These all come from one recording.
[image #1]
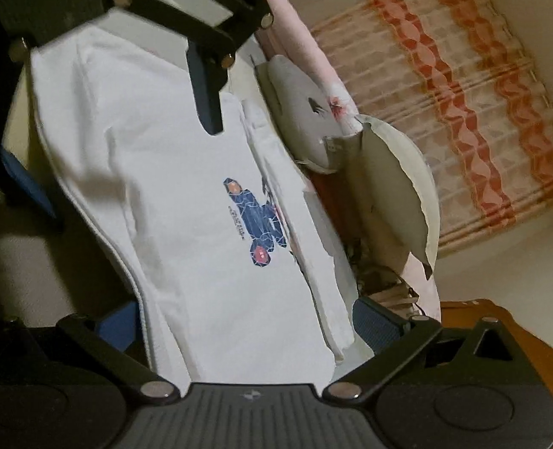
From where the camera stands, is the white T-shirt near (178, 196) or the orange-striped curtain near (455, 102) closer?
The nearer one is the white T-shirt.
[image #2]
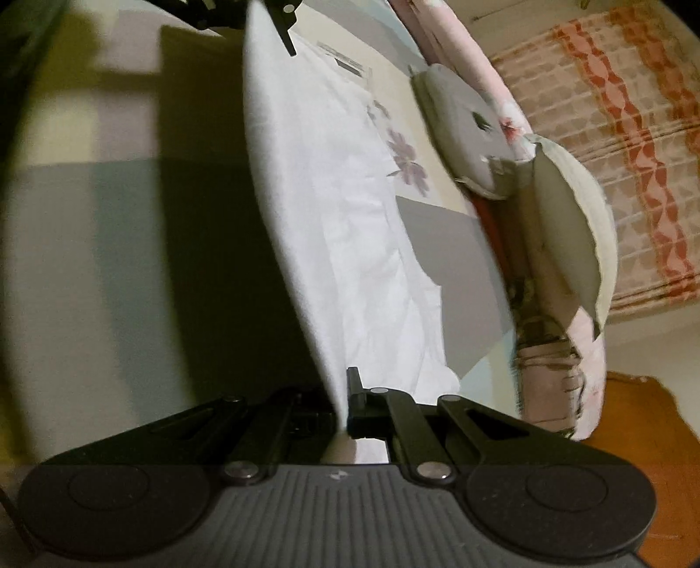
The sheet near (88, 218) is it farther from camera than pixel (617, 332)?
No
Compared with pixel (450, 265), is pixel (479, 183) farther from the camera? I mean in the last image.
Yes
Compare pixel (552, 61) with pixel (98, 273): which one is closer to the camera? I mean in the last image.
Pretty sure it's pixel (98, 273).
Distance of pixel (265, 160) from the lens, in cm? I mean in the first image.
Somewhere near 46.9 cm.
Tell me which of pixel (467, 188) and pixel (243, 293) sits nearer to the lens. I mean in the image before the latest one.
pixel (243, 293)
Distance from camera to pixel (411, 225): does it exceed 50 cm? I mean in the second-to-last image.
Yes
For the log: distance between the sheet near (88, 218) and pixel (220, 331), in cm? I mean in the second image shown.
9.0 cm or so.
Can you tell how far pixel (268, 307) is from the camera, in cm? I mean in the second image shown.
Maybe 18.5 cm.
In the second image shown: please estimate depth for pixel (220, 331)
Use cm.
16.0 cm or so.
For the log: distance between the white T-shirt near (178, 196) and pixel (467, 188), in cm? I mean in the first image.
~260.6 cm
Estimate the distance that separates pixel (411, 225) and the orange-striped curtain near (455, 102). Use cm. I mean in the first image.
I'd say 209.3 cm.
